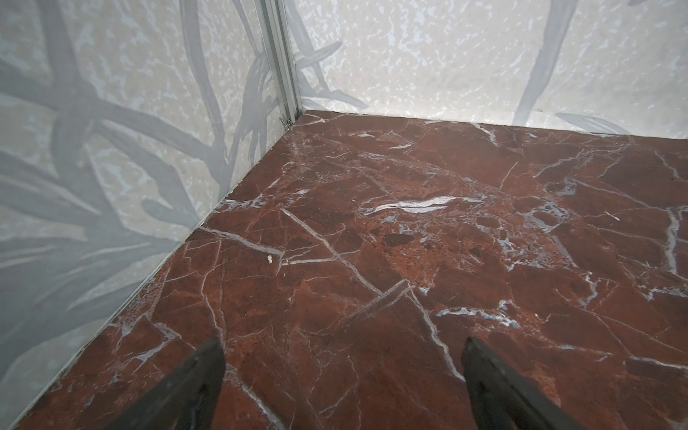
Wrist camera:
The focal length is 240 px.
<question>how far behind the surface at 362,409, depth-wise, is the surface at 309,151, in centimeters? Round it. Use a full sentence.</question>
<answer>The surface at 309,151 is farther from the camera than the surface at 362,409 by 20 centimetres.</answer>
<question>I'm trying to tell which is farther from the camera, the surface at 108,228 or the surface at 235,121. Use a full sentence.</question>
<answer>Of the surface at 108,228 and the surface at 235,121, the more distant from the viewpoint is the surface at 235,121.</answer>
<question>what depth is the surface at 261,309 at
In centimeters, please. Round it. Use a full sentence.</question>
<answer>The depth of the surface at 261,309 is 19 centimetres.</answer>
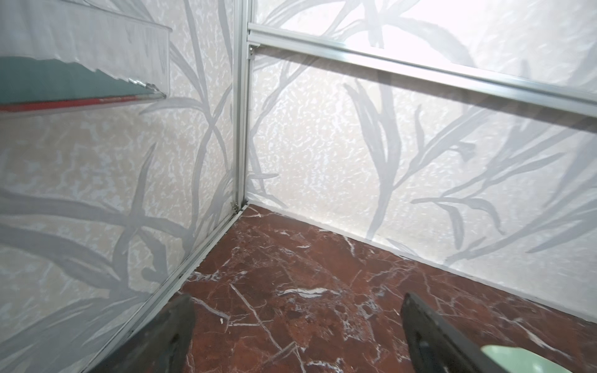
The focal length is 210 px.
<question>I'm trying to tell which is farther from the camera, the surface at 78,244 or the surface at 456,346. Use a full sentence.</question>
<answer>Of the surface at 78,244 and the surface at 456,346, the more distant from the viewpoint is the surface at 78,244.</answer>
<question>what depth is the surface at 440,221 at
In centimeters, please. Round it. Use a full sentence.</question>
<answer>The depth of the surface at 440,221 is 52 centimetres.</answer>
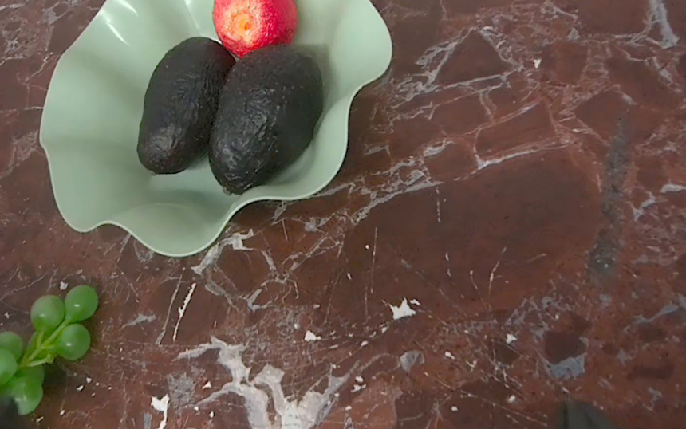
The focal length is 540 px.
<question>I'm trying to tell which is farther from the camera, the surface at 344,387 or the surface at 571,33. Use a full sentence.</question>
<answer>Of the surface at 344,387 and the surface at 571,33, the more distant from the viewpoint is the surface at 571,33.</answer>
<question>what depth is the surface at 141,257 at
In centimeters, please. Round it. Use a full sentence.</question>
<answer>The depth of the surface at 141,257 is 34 centimetres.</answer>
